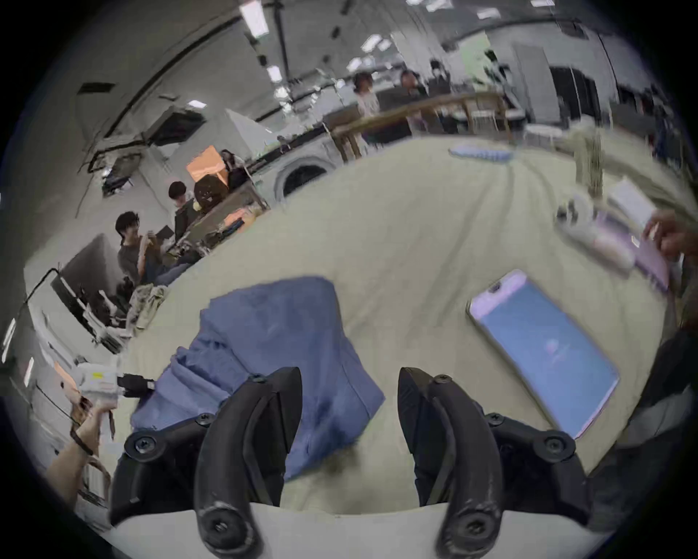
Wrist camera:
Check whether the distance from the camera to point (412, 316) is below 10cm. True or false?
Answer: false
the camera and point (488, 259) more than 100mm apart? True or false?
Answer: true
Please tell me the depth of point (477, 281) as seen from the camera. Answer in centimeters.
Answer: 17.8cm
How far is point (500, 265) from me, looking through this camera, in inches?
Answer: 6.9in
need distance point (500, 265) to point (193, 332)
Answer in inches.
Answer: 21.5in
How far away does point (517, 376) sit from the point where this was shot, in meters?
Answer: 0.105m
